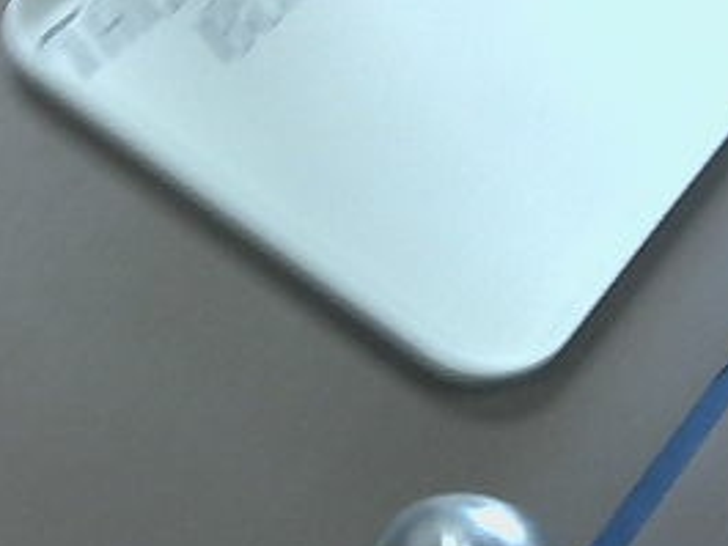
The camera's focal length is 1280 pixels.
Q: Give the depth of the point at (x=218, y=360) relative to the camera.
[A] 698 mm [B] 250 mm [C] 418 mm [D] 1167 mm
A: C
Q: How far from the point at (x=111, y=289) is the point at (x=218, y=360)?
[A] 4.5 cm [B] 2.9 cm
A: A
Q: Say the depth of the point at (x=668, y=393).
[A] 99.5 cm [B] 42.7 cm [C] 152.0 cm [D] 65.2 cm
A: B
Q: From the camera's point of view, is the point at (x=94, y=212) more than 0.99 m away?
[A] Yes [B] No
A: B
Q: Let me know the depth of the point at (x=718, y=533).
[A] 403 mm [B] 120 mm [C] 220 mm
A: A
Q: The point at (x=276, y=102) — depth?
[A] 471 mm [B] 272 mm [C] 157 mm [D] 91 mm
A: A
